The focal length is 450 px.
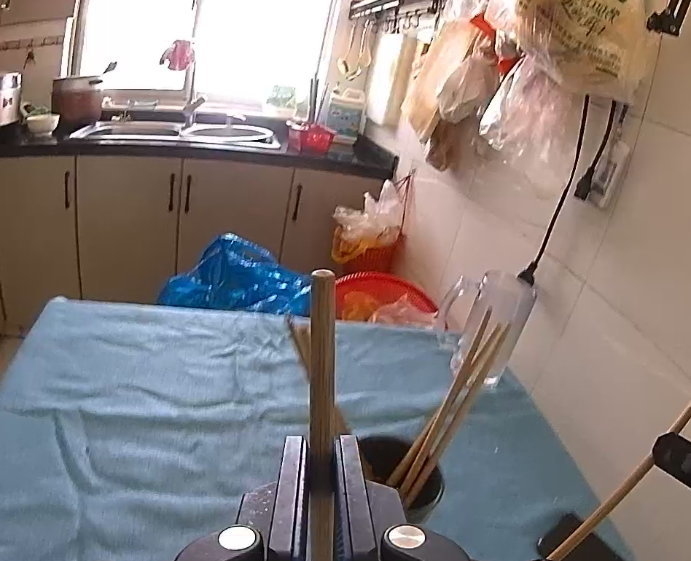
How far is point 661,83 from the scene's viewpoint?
1.715 ft

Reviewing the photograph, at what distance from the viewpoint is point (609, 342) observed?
0.625 meters

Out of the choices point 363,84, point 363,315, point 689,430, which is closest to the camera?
point 689,430

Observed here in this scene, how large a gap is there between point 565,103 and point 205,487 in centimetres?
80.1

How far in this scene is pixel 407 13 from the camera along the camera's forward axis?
4.639ft

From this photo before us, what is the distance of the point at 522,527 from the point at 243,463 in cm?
30.0

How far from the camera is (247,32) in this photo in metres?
1.754

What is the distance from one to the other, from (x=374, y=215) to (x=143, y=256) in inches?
31.62

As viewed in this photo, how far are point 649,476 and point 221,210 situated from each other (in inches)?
54.69

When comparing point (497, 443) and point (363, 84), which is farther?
point (363, 84)

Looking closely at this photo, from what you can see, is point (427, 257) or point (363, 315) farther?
point (427, 257)

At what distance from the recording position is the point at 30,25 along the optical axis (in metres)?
1.350

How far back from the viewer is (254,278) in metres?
0.943

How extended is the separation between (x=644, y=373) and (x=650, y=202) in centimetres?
25.7

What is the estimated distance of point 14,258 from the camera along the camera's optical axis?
1.314 meters

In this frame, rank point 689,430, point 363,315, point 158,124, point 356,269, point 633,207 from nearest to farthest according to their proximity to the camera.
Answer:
point 689,430, point 633,207, point 363,315, point 356,269, point 158,124

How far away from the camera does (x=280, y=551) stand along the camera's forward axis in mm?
67

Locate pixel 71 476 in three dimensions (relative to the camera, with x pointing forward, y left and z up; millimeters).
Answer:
(325, 252, -173)

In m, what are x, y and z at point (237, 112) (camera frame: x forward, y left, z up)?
(1.825, 0.456, 0.743)

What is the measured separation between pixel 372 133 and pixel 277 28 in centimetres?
67.1

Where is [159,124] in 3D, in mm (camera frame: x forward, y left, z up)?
(1669, 752, 667)

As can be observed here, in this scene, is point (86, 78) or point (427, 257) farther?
point (86, 78)

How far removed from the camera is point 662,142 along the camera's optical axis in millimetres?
534
